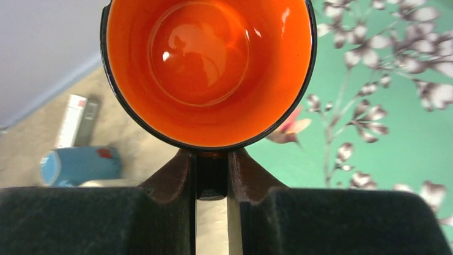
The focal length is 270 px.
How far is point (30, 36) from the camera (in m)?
0.477
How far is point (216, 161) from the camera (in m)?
0.119
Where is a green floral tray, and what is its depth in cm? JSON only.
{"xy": [377, 132], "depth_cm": 26.9}
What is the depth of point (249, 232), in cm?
5.4
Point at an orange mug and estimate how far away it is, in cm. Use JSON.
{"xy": [209, 31], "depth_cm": 14.1}
